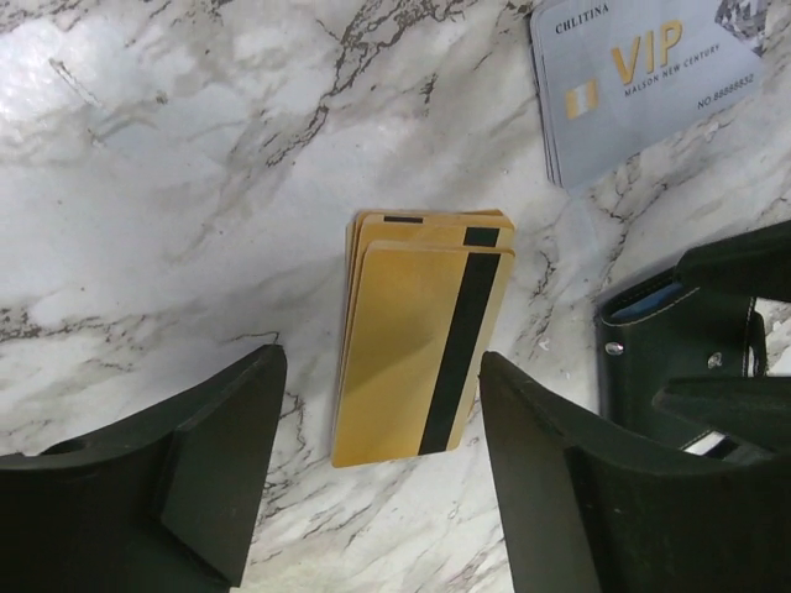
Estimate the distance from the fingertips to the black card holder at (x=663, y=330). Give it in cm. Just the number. 12.6
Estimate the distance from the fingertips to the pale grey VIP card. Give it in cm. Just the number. 12.1
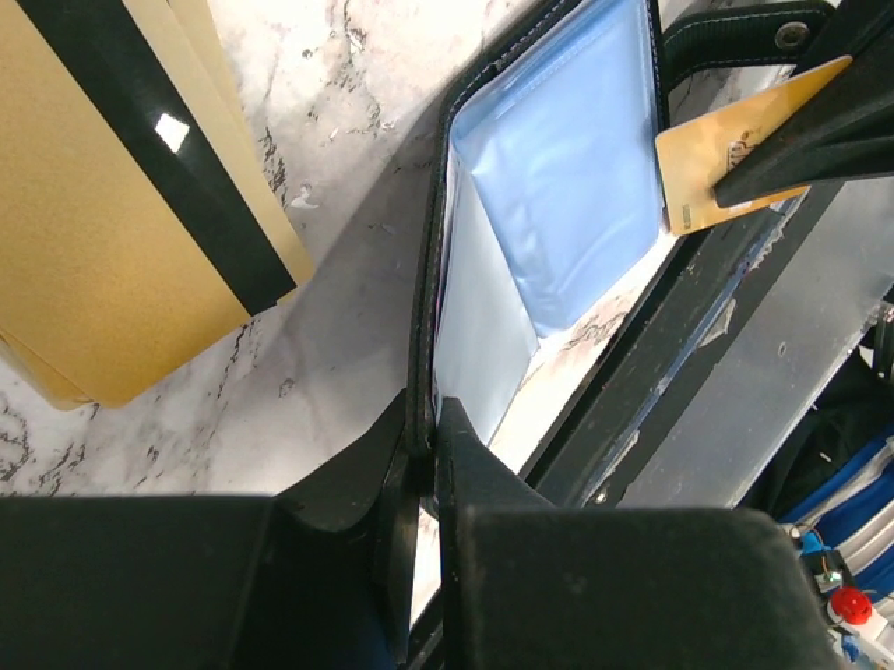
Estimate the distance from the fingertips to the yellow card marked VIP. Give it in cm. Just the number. 13.0
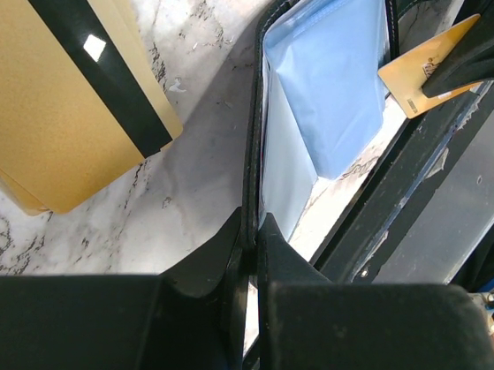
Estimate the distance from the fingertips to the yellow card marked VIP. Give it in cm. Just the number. 13.0
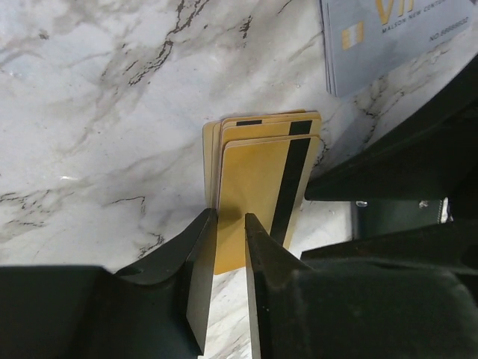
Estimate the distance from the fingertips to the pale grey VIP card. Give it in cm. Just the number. 11.1
